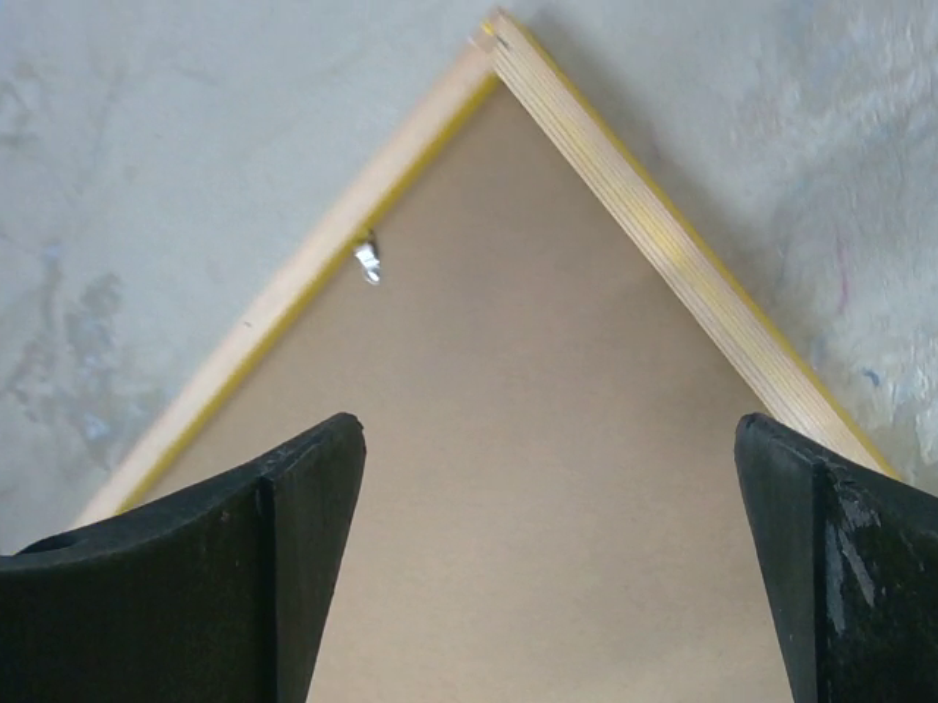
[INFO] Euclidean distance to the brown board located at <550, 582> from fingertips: 11.6 centimeters
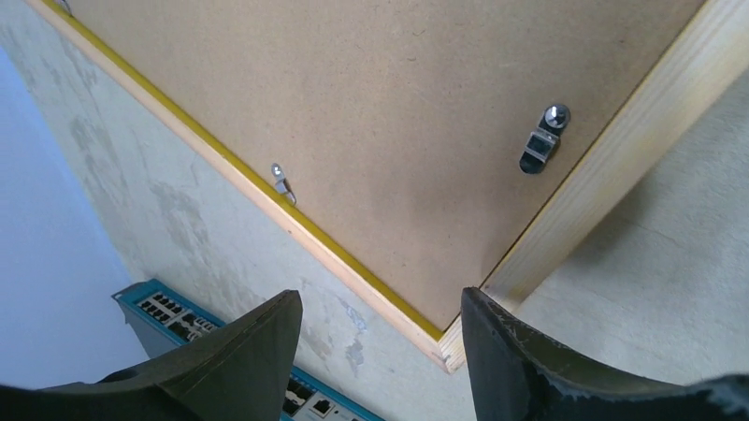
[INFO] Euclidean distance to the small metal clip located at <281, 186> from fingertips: 9.5 centimeters
